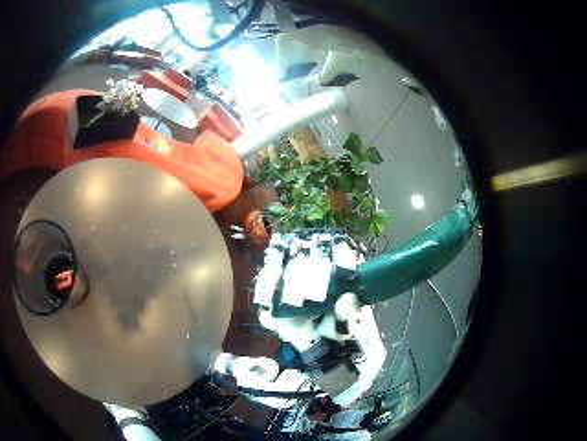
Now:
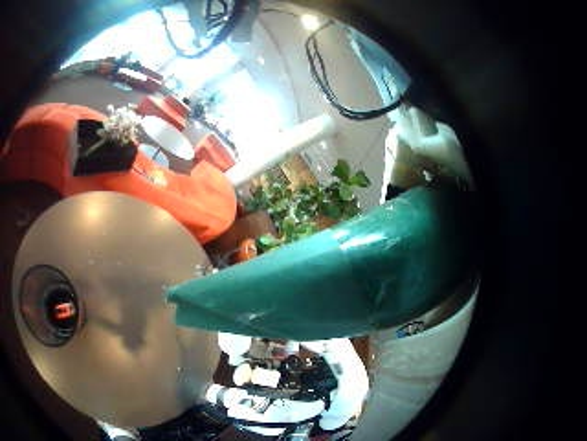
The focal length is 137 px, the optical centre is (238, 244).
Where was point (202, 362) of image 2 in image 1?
[212, 330]
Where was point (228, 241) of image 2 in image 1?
[234, 212]
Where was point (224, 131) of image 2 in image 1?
[228, 101]
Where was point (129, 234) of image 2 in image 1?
[134, 198]
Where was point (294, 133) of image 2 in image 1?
[303, 105]
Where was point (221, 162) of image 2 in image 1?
[225, 132]
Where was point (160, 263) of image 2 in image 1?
[168, 228]
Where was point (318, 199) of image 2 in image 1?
[328, 171]
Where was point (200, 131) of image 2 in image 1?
[203, 101]
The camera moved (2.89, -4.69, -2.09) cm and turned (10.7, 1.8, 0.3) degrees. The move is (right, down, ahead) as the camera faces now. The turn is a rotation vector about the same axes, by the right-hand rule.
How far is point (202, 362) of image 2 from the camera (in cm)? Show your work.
Match in image 1: (212, 330)
Lens distortion: too large to triangulate
Depth: about 44.8 cm
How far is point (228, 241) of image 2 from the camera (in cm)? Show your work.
Match in image 1: (234, 212)
Lens distortion: small
Without the rotation = (234, 212) rotated by (-10.7, -1.8, -0.3) degrees = (230, 238)
Shift in y = 238 - 241 = -3 px, too small to triangulate
Depth: about 243.3 cm
